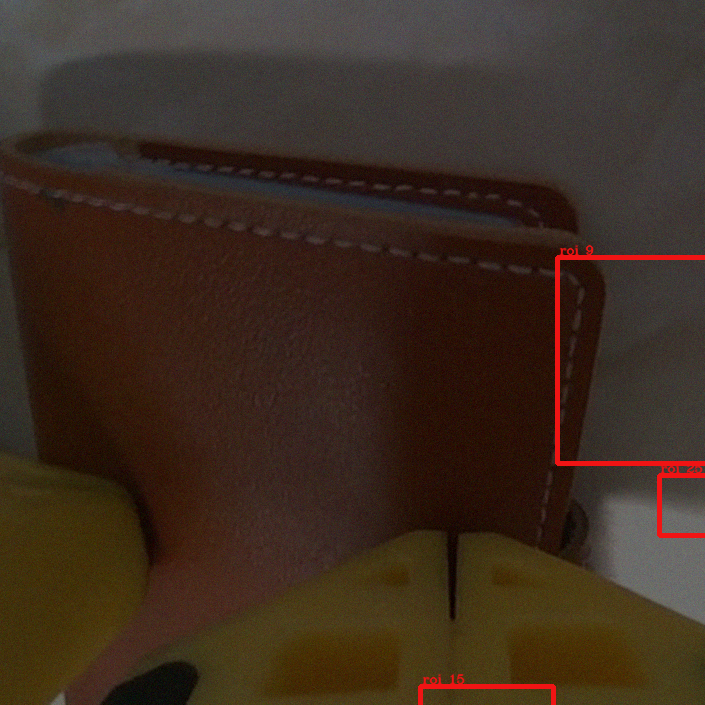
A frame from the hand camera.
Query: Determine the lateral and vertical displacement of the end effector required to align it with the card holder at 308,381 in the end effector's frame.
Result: left: 17 mm, up: 22 mm
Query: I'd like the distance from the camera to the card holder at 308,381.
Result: 90 mm
